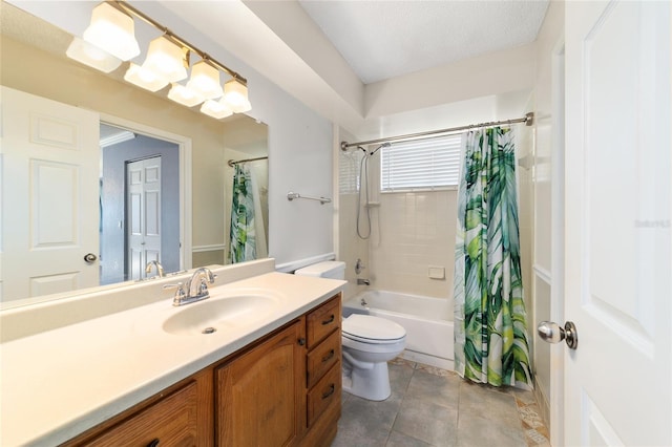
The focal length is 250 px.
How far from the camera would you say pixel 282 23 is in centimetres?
131

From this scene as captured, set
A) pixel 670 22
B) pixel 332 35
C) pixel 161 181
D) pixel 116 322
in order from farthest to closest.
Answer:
pixel 332 35 → pixel 161 181 → pixel 116 322 → pixel 670 22

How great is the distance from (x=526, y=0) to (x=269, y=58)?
4.81ft

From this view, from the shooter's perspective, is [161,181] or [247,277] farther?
[247,277]

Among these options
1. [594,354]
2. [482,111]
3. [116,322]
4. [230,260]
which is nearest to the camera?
[594,354]

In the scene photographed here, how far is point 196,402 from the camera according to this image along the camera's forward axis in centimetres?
65

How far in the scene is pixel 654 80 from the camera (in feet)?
1.30

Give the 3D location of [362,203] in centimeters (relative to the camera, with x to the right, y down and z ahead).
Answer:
(31, -24, 291)

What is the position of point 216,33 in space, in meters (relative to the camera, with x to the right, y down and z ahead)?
(-0.58, -0.93, 1.24)

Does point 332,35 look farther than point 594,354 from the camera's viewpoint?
Yes

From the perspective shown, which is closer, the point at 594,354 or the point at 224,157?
the point at 594,354

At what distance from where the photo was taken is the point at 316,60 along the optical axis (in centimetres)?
159

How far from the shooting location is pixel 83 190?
90 cm

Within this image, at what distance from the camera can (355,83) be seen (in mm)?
2107

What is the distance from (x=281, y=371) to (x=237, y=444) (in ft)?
0.76

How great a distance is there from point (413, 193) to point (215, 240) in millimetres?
2156

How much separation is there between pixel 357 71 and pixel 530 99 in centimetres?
131

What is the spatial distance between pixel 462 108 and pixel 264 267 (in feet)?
6.48

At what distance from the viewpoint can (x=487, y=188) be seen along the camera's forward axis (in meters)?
1.91

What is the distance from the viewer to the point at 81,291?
88 centimetres

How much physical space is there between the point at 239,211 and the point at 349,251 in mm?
1366

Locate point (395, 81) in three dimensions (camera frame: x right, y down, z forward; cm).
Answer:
(51, -121, 217)

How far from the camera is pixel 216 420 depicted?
2.31 ft
